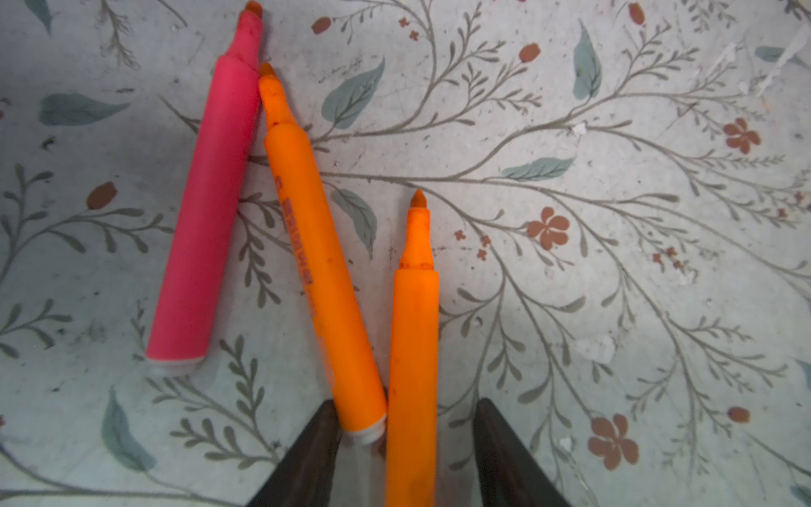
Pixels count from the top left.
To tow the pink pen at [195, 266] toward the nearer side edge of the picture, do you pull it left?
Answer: yes
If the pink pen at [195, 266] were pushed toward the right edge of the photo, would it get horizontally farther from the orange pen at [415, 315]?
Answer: no
